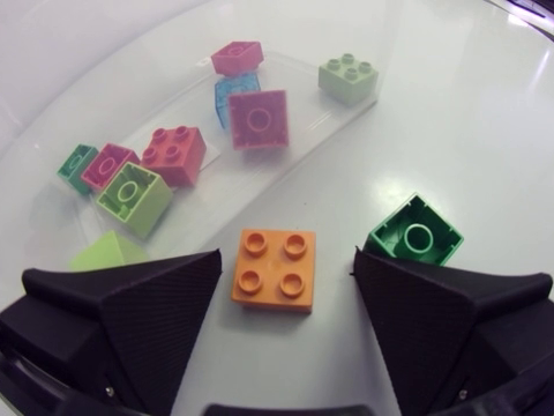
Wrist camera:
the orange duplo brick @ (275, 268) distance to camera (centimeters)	10
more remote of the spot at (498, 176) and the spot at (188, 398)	spot at (498, 176)
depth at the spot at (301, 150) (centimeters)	16
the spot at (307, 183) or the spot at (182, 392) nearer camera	spot at (182, 392)
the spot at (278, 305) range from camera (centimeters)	10
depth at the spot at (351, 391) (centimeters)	9
